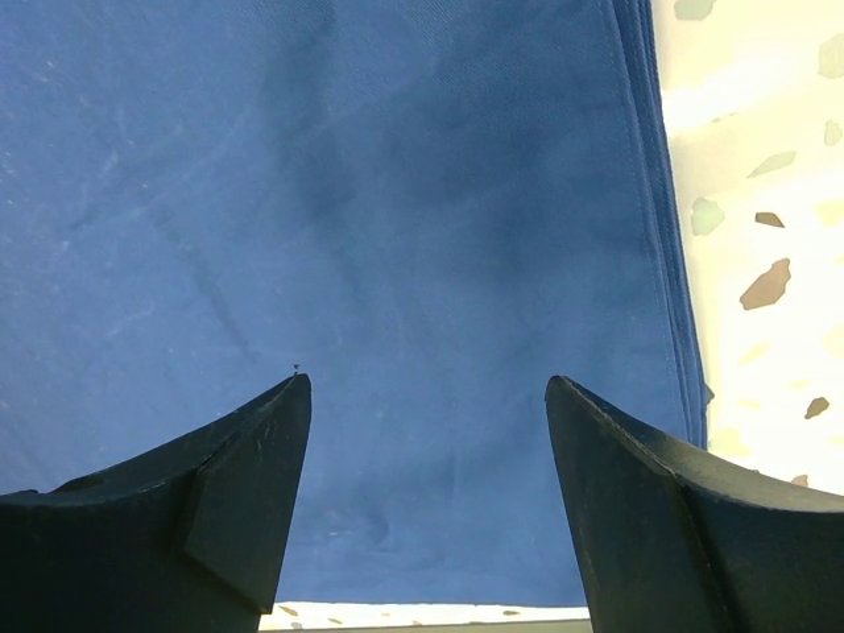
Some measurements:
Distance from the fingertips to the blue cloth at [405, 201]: 0.07 m.
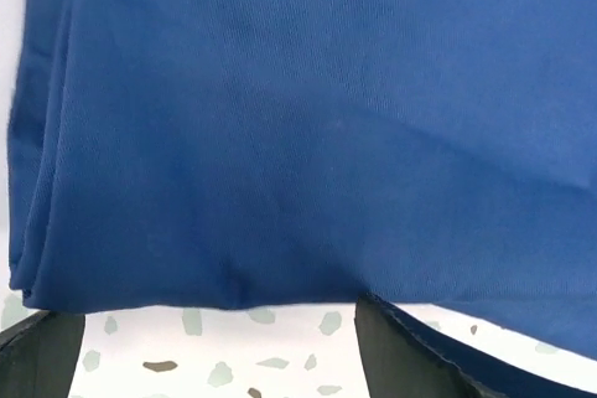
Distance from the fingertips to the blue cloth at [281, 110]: 0.06 m.
